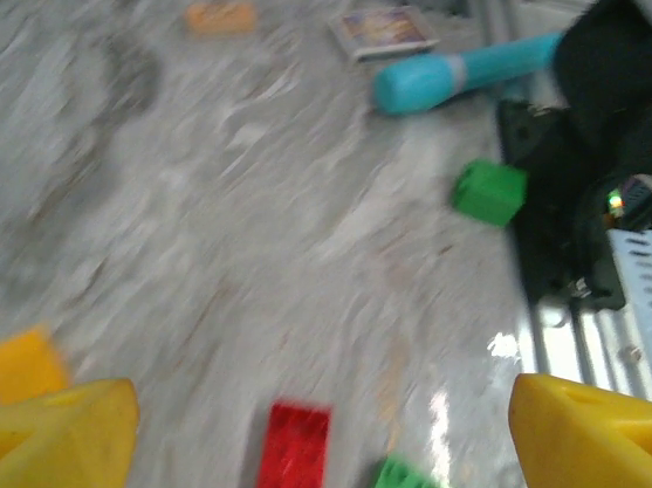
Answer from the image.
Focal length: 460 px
Query: In 'the studs-up red brick at (292, 469) is ___ the camera than the wooden block at (213, 18)', which phrase, closer to or farther from, would make the sentence right? Return JSON.
Result: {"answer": "closer to"}
Query: Calling sorted(objects, key=lambda o: o.y) on pixel coordinates with y pointing down, which is first, the studs-up red brick at (292, 469) or the wooden block at (213, 18)? Return JSON.
Result: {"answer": "the wooden block"}
Query: Suppose someone exchanges the positions of the wooden block at (213, 18) and the green lego at (489, 188); where would the green lego at (489, 188) sit relative to the wooden block at (213, 18) in the photo, left or right? Return JSON.
Result: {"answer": "left"}
Query: If the arm must approach the green lego at (489, 188) from the side without crossing over the wooden block at (213, 18) in the image, should it come from the right or left? Return JSON.
Result: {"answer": "right"}
Query: Cropping in from just one edge, from which edge, top or bottom, would the wooden block at (213, 18) survive longer than the green lego at (489, 188)? Return JSON.
Result: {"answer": "bottom"}
Query: Making a collage where they overlap and the real depth order is kept, which of the studs-up red brick at (292, 469) or the wooden block at (213, 18) goes in front? Return JSON.
Result: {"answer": "the studs-up red brick"}
